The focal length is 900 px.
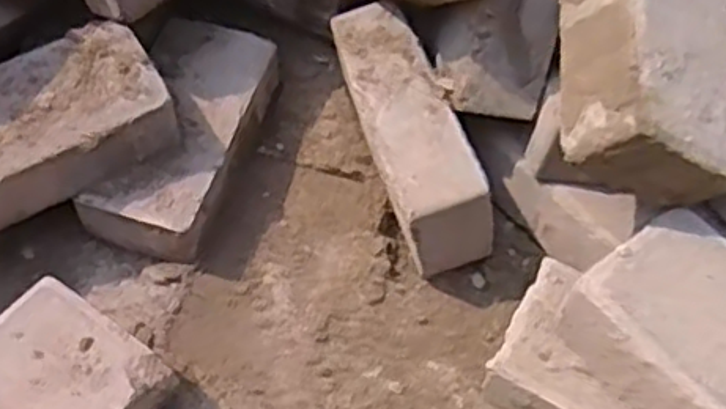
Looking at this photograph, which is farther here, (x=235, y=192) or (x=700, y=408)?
(x=235, y=192)

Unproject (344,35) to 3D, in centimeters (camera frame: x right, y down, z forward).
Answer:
(-1.6, -13.6, 73.0)

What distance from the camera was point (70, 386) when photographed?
23.05 inches

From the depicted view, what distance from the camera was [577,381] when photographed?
625mm

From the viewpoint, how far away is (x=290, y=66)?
831 millimetres

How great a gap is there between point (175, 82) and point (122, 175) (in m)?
0.109

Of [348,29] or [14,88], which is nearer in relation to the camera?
[14,88]

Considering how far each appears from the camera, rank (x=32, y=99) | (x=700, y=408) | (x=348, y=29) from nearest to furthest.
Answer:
(x=700, y=408) < (x=32, y=99) < (x=348, y=29)

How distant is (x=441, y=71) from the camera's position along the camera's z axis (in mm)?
702

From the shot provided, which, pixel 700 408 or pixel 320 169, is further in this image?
pixel 320 169

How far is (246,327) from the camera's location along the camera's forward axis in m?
0.691

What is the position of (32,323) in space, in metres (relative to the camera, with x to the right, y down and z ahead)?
(-0.234, 0.084, 0.616)

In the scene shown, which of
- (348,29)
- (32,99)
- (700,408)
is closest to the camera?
(700,408)

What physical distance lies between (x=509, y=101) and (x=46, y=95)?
34.3cm

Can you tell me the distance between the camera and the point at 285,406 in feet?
2.136

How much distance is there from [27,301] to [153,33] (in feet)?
0.884

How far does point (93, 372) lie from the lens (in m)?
0.592

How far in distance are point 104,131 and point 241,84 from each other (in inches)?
5.55

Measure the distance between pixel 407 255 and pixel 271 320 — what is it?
123mm

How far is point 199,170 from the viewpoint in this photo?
69.7 centimetres

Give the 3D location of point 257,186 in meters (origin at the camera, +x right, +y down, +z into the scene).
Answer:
(-0.091, -0.016, 0.769)

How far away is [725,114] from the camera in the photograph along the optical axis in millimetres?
600

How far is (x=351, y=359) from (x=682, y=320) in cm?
23.2
